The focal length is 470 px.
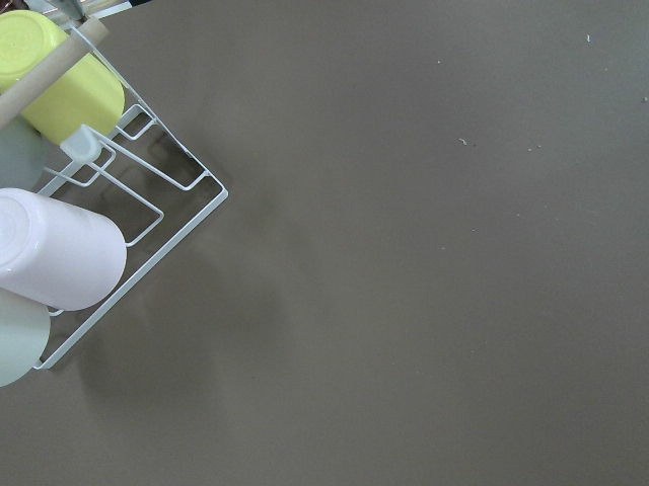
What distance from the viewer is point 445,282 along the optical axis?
1.352ft

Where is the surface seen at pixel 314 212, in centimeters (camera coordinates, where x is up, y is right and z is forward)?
(3.1, -0.9, 43.6)

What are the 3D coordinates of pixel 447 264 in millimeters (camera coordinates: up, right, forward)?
(-17, 108, 416)

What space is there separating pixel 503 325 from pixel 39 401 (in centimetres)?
40.9

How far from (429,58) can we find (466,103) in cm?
6.1

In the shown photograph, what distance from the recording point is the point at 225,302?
1.387 ft

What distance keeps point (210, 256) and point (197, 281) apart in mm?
26

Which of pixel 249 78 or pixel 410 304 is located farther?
pixel 249 78

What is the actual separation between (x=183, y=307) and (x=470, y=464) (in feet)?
0.90

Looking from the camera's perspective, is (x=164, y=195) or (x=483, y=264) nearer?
(x=483, y=264)

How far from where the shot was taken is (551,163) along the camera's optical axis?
0.43 meters

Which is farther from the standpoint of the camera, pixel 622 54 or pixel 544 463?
pixel 622 54

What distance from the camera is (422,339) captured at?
0.40 meters

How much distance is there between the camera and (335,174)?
17.48 inches

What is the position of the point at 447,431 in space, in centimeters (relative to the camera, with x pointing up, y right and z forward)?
(-15.2, 10.0, 38.4)

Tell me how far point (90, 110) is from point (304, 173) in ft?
0.61

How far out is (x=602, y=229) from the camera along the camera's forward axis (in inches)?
16.27

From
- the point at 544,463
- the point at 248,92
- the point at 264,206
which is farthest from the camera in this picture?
the point at 248,92

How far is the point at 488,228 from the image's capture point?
1.382 feet

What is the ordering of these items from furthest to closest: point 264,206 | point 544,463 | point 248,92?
point 248,92
point 264,206
point 544,463

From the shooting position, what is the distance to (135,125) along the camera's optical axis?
0.47m

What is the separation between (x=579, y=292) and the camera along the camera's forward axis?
0.40 metres

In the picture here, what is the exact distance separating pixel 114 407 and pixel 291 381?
0.16 m
